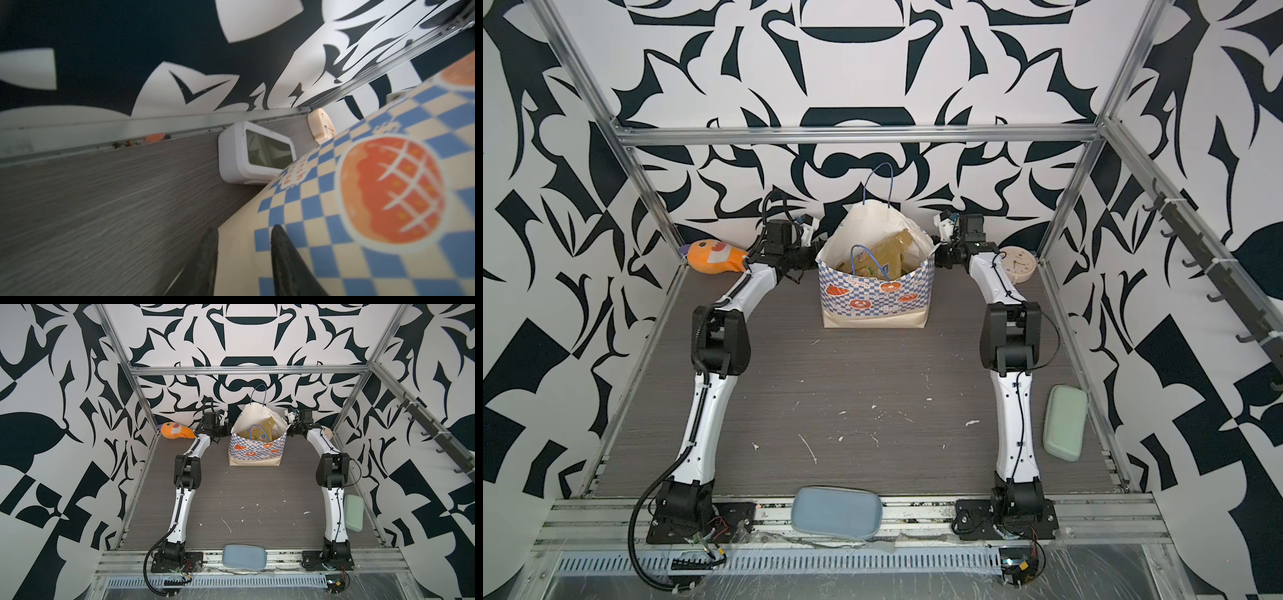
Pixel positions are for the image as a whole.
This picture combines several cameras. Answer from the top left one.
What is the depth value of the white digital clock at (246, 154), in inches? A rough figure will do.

It's 8 in away.

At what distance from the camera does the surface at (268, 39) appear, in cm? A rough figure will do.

The camera is 19 cm from the surface at (268, 39).

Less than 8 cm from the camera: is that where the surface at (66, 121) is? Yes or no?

no

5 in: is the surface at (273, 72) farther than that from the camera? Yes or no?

yes

